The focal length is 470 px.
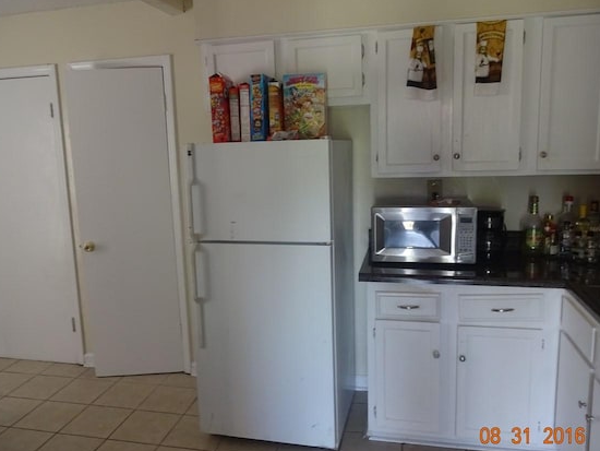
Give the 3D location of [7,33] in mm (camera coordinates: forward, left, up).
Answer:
(3058, 1976, 1295)

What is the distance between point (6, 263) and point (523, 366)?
3.39 meters

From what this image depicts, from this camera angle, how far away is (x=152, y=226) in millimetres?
3018

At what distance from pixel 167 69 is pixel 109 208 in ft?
3.14

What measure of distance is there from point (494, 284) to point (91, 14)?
2843mm

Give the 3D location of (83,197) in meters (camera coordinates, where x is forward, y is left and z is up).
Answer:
(2.97, 1.41, 0.18)

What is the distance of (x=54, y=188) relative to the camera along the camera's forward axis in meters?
3.18

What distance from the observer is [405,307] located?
2.22 meters

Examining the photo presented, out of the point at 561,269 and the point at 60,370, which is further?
the point at 60,370

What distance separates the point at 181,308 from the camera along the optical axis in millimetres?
3104

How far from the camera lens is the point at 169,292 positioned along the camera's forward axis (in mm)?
3086

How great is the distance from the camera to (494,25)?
87.3 inches

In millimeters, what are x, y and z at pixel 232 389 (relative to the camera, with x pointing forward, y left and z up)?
(2335, 337, -820)

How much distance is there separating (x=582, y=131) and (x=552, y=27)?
0.50 metres

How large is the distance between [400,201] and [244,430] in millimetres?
1498

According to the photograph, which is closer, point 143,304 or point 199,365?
point 199,365

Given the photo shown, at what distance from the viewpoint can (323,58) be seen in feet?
8.04

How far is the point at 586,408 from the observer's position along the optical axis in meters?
1.82

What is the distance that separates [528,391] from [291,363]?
3.55ft

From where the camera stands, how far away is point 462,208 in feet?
7.35

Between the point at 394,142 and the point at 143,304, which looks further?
the point at 143,304
